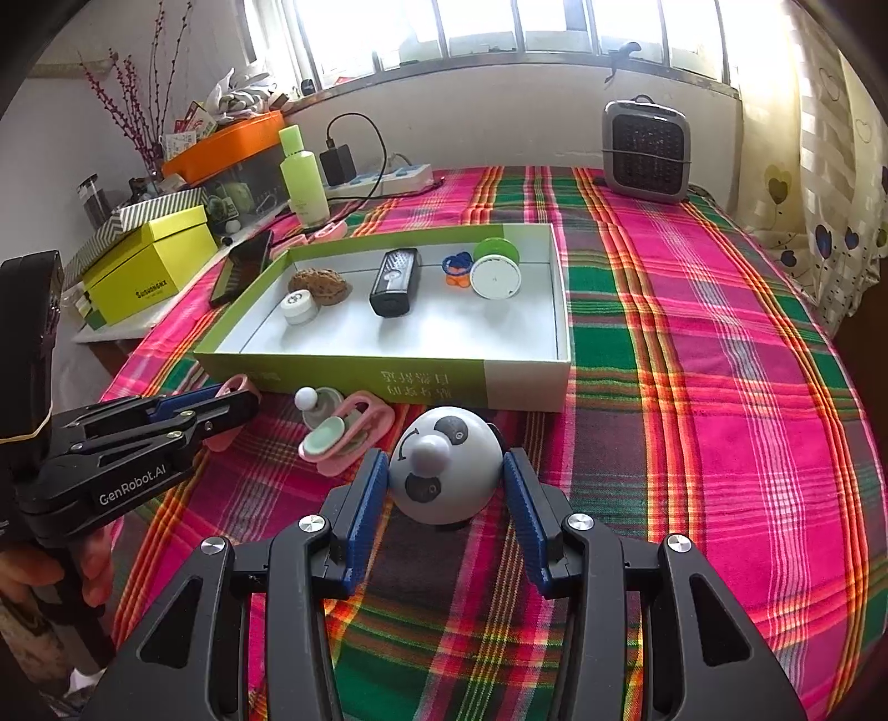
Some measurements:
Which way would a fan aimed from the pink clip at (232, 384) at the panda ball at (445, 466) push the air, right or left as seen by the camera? right
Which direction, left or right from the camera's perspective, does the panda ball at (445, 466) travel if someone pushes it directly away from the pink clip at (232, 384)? right
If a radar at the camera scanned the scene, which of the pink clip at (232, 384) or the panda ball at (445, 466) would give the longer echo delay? the pink clip
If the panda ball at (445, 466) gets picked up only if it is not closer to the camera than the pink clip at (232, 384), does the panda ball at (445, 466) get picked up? no
